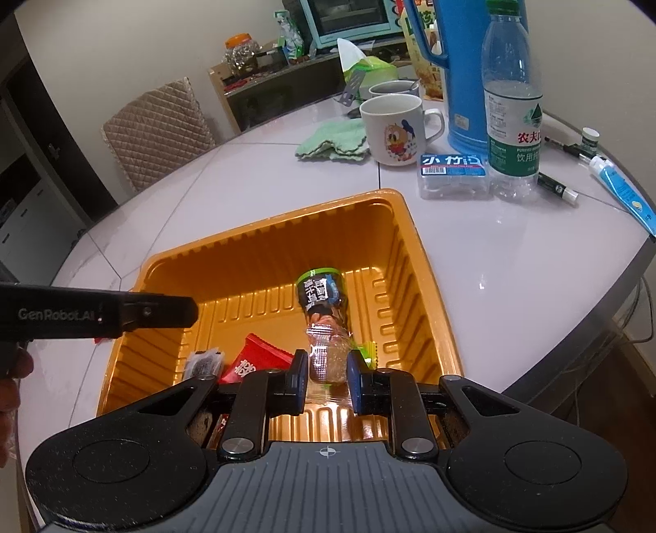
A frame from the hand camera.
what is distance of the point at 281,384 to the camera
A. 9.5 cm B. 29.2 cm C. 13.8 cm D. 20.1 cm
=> A. 9.5 cm
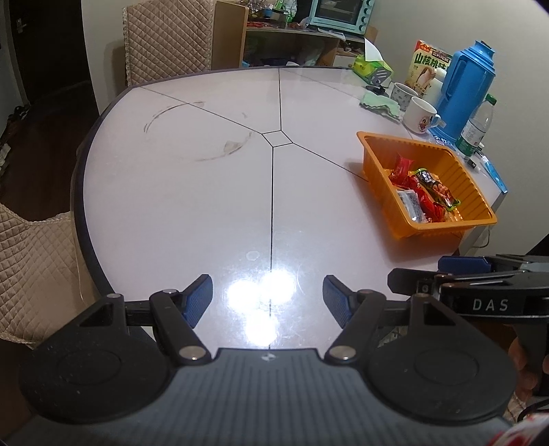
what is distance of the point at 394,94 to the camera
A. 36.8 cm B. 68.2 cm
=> B. 68.2 cm
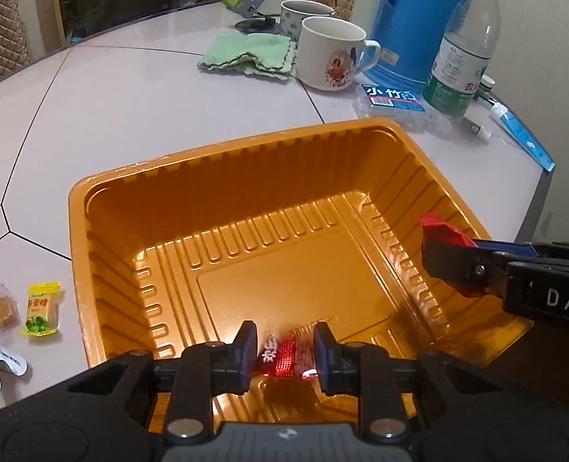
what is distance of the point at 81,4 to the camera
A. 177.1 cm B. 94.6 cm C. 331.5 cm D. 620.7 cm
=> B. 94.6 cm
